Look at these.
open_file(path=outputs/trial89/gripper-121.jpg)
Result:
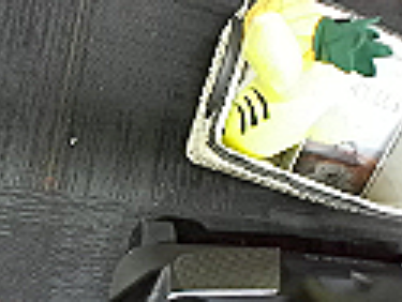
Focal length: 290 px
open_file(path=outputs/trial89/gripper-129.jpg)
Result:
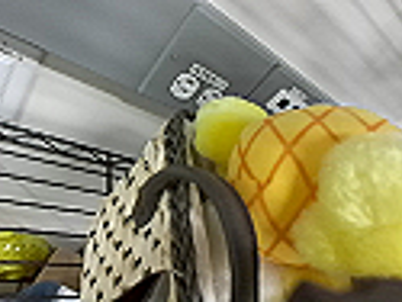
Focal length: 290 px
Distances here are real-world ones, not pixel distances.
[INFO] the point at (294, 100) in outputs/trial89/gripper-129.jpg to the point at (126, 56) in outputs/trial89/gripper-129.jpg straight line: 0.237 metres
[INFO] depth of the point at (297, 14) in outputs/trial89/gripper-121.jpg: 0.332 metres
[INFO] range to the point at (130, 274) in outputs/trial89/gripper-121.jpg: 0.349 metres
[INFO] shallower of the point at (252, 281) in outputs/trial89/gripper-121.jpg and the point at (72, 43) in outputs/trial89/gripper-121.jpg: the point at (252, 281) in outputs/trial89/gripper-121.jpg
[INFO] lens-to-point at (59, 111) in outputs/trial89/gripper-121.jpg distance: 0.507 metres
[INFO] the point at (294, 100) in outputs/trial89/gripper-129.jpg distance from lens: 0.415 metres
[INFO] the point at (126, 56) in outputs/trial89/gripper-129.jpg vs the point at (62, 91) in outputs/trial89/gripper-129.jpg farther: the point at (62, 91) in outputs/trial89/gripper-129.jpg
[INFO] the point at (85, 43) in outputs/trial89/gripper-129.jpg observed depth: 0.303 metres
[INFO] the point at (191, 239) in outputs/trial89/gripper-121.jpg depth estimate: 0.550 metres
